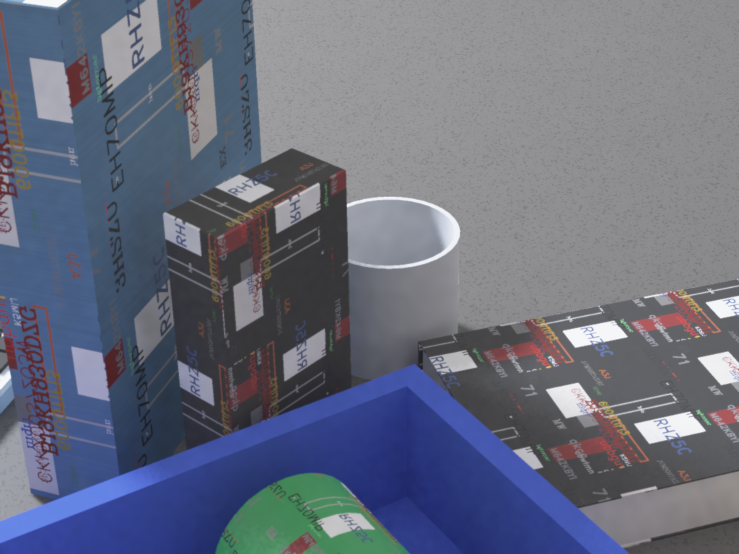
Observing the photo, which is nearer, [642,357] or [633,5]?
[642,357]

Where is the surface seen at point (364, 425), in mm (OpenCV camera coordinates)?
(-2, 74, 749)

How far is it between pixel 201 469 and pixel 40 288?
0.117 metres

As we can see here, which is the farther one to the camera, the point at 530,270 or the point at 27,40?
the point at 530,270

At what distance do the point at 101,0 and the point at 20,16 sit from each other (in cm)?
4.1

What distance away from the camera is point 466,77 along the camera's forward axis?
1.241 m

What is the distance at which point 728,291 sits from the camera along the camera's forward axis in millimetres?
895

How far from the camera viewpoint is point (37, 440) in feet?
2.548

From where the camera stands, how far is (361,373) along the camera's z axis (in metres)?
0.884

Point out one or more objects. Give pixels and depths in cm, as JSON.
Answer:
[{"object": "box", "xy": [260, 294], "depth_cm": 71.7}]

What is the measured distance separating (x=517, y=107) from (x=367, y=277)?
0.389 metres

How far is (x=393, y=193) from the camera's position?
1.075 m

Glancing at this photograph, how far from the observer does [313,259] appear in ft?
2.424

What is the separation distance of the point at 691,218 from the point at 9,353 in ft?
1.646

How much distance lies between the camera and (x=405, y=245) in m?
0.924

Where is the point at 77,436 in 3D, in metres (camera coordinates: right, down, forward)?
(-0.149, 0.081, 0.764)

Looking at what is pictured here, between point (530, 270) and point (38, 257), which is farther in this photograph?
point (530, 270)

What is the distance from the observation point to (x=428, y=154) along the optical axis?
1127 millimetres
